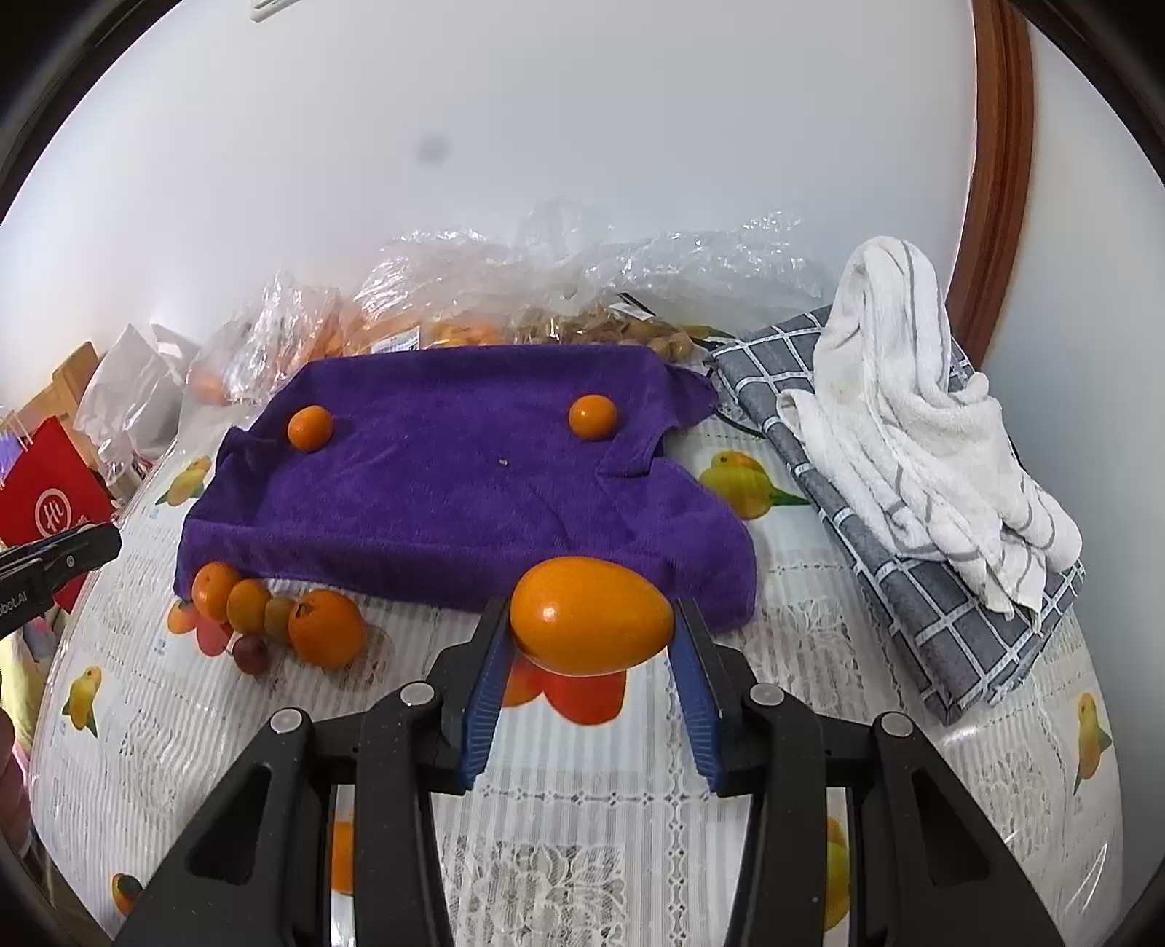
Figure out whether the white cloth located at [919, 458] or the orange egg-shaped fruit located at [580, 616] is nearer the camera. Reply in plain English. The orange egg-shaped fruit, by the look of it.
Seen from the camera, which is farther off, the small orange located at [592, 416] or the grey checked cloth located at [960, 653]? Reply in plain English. That would be the small orange.
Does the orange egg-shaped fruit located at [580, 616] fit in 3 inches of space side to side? Yes
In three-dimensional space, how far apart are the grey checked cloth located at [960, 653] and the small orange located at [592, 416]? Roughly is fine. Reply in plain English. ~11 inches
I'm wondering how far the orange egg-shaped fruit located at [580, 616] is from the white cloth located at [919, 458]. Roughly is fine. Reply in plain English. Roughly 9 inches in a straight line.
